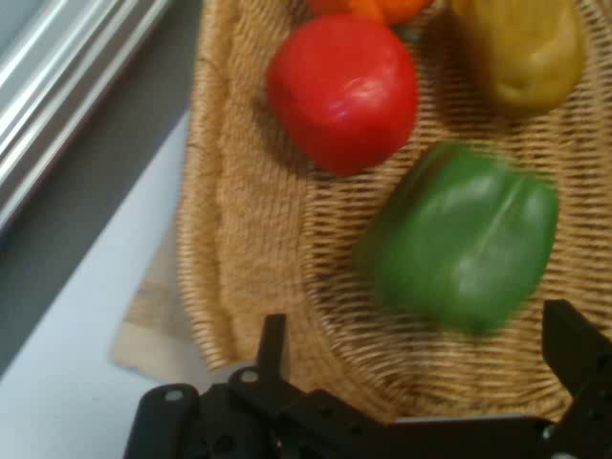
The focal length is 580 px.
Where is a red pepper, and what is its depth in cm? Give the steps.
Location: (343, 88)
Opposite edges: (302, 24), (389, 155)
Size in pixels = √((389 - 302)² + (155 - 24)²) = 157 px
Real size ≈ 7.6 cm
Depth = focal length · real size / size in pixels = 580 · 7.6 / 157 = 28.1 cm
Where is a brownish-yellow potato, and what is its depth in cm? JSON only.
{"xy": [523, 53], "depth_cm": 27.8}
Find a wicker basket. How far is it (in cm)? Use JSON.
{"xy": [239, 221], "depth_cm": 28.7}
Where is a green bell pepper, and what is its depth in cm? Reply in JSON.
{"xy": [461, 235], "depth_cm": 23.3}
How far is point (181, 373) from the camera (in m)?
0.291
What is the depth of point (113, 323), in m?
0.306
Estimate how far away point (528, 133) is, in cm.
30.9
